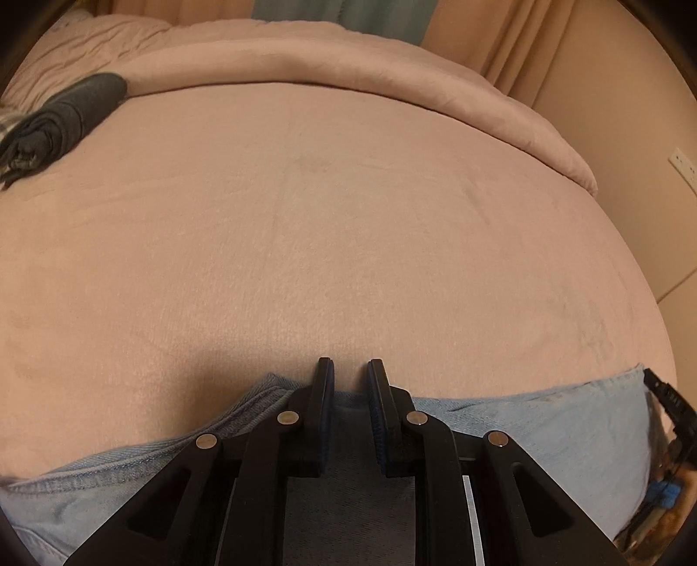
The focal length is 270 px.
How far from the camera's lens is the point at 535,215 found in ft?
0.885

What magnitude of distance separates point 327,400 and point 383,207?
152 millimetres

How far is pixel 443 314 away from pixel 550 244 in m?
0.210

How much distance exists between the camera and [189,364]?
10.5 centimetres

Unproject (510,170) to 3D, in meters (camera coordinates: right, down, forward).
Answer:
(0.260, -0.203, 0.336)

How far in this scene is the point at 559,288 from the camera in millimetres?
201

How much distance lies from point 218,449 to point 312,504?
0.052m

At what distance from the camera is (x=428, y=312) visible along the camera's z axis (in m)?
0.150

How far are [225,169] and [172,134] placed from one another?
4.74 inches

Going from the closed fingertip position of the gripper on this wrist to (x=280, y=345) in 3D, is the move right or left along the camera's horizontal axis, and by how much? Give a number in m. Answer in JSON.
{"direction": "left", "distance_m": 0.030}

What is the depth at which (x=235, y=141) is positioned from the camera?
0.692 ft

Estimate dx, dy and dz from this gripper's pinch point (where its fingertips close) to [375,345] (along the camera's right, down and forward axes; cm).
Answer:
(1.4, -1.2, 0.1)

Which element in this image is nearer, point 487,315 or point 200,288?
point 200,288

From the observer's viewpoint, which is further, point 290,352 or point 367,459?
point 290,352

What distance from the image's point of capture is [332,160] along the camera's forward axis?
0.217 metres

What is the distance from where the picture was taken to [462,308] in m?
0.158

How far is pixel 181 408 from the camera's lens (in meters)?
0.094

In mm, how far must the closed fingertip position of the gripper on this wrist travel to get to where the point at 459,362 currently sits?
62

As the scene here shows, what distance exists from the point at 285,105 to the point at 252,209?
0.230 meters

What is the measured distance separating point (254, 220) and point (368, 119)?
0.824 ft

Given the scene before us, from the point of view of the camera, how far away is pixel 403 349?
134mm

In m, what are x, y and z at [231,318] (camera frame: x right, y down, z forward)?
(-0.056, 0.010, 0.122)

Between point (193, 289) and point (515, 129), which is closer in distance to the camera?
point (193, 289)

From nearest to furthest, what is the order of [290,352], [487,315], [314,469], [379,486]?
[314,469], [379,486], [290,352], [487,315]

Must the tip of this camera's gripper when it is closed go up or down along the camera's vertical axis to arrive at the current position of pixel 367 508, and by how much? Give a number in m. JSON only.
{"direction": "down", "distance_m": 0.052}

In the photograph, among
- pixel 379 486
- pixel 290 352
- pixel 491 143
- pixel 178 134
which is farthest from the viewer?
pixel 491 143

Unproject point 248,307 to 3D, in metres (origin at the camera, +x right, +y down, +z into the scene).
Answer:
(-0.049, 0.005, 0.127)
